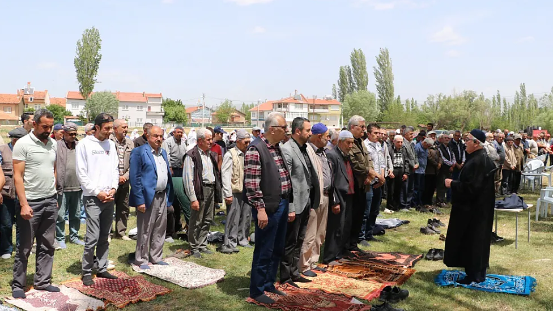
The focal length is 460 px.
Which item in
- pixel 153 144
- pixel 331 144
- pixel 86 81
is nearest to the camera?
pixel 153 144

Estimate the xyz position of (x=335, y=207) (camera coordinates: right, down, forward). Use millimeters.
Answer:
(878, 763, 6813)

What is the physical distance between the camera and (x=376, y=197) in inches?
346

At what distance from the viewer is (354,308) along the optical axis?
5213 mm

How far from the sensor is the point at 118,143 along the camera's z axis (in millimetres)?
7983

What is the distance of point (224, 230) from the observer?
29.9 ft

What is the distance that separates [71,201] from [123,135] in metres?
1.38

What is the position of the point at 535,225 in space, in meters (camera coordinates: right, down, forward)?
(5.58, 1.50, 9.97)

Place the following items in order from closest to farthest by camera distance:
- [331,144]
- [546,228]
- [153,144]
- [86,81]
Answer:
[153,144]
[331,144]
[546,228]
[86,81]

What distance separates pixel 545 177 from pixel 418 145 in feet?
38.3

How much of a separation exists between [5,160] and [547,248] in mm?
8837

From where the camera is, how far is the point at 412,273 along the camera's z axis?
659 cm

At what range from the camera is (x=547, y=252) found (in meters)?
7.79

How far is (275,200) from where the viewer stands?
5236 millimetres

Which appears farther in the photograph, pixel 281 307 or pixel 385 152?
pixel 385 152

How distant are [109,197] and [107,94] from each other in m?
72.2

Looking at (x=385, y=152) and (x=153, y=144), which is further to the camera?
(x=385, y=152)

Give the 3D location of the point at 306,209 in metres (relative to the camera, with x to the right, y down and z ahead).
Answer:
(0.39, 0.70, 5.98)

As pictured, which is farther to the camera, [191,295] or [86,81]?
[86,81]

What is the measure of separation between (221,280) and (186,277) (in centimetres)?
48

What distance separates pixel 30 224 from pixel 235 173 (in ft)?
10.9

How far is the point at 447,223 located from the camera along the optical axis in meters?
10.4

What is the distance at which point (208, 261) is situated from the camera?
706 cm
